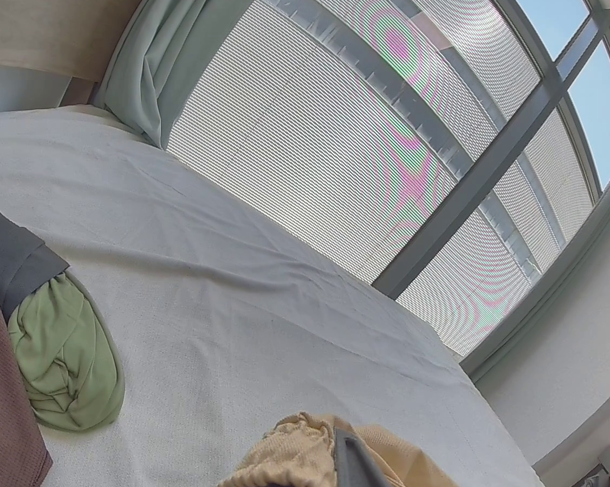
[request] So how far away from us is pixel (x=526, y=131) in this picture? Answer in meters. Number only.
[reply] 1.20
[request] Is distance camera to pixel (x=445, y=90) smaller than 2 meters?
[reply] yes
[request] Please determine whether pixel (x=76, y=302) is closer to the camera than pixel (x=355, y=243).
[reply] yes
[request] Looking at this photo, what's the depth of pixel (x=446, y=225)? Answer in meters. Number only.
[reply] 1.35
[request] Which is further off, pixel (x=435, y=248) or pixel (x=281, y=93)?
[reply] pixel (x=435, y=248)
